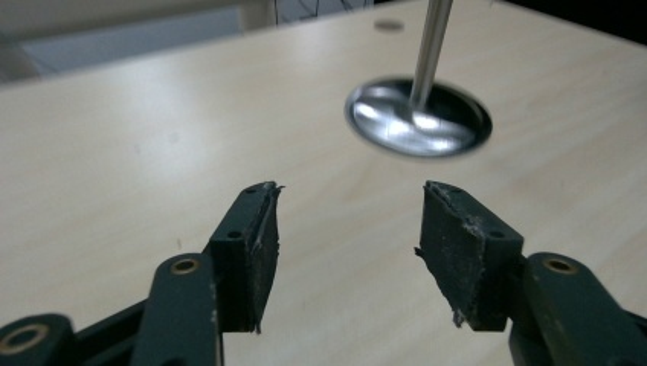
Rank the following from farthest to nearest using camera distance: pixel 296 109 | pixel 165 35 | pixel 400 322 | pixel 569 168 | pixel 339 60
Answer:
pixel 165 35
pixel 339 60
pixel 296 109
pixel 569 168
pixel 400 322

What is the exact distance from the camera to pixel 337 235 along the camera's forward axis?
0.242 m

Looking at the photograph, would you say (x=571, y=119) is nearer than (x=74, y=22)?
Yes

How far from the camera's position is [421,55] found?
0.306m

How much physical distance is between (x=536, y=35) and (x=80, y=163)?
24.49 inches

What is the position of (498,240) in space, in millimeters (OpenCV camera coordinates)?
(35, 12, 67)

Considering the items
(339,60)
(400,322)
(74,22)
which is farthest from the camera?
(74,22)

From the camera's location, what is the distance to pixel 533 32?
51.3 cm

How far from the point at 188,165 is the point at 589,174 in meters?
0.353

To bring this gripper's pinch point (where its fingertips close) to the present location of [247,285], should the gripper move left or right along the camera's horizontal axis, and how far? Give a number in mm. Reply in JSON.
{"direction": "left", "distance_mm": 26}

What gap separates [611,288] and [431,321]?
12.1 cm

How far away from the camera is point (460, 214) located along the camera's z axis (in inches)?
3.12

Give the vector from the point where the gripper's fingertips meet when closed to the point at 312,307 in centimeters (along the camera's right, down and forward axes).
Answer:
(-1.7, 6.9, 9.1)

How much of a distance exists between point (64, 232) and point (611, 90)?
0.571m

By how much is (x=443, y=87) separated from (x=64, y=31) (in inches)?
54.35

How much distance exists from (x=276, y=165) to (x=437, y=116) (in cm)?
16.9

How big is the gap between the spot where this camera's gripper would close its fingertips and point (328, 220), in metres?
0.141

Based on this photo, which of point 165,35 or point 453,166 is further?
point 165,35

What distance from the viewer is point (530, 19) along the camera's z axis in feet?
1.822

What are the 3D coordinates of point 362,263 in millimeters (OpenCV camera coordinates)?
(26, 55, 227)

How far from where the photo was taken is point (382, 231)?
0.245m

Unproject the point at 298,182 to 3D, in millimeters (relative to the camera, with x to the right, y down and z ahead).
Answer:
(-22, -1, 279)

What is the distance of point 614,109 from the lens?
363mm

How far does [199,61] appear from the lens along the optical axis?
442 mm

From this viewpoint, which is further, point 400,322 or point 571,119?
point 571,119

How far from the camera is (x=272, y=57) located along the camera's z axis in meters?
0.450

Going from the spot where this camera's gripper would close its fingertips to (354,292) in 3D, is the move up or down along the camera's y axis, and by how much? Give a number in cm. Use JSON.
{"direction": "down", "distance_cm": 6.2}
